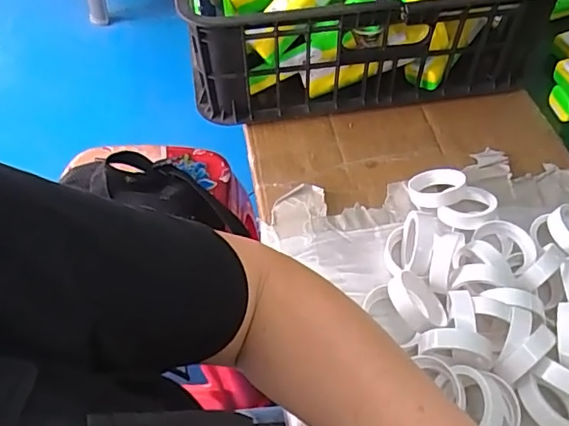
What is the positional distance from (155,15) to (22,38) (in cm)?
57.7

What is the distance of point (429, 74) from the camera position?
1.756 ft

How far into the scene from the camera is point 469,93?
55.9 cm

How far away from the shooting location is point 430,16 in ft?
1.516

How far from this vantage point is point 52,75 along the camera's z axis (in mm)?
1863

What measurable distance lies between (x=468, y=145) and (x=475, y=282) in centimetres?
19.6

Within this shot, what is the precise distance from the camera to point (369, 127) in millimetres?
552

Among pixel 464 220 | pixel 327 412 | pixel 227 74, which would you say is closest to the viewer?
pixel 327 412

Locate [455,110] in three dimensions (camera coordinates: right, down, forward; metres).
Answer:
(0.191, -0.114, 0.560)

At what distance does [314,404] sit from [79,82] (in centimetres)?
182.5

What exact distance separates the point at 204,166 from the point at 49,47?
1.311m

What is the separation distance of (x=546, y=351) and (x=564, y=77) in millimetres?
335

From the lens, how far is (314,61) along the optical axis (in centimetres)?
51.7

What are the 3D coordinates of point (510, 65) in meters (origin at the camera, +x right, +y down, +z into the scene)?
(0.245, -0.160, 0.538)

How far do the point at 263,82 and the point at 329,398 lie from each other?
0.336 metres

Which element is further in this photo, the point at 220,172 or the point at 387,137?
the point at 220,172

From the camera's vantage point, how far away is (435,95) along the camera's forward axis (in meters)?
0.565

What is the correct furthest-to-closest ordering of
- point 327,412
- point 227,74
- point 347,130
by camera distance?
point 347,130, point 227,74, point 327,412

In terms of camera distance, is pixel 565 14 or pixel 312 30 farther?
pixel 565 14

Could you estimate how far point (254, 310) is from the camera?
31.4 centimetres

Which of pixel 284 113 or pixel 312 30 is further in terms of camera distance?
pixel 284 113

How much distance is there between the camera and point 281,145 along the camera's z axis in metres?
0.541

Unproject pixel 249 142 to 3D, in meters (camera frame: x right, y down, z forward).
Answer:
(-0.037, -0.075, 0.546)
